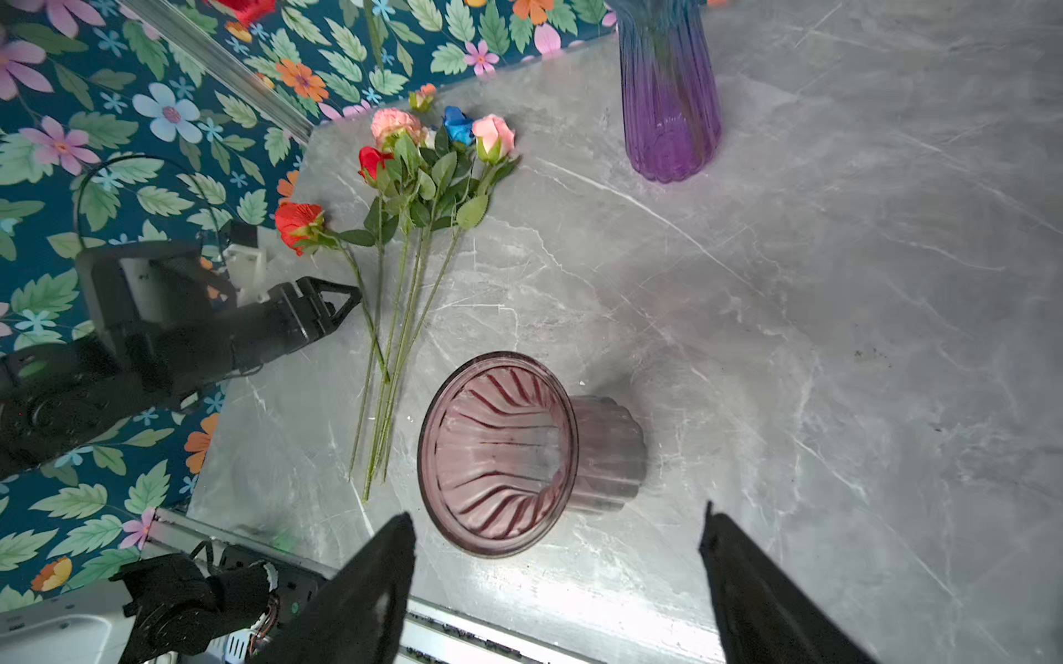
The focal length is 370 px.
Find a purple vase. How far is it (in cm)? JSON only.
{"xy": [666, 70], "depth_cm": 32.7}
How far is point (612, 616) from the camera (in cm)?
33.7
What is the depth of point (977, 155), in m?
0.335
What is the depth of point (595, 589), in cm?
34.9
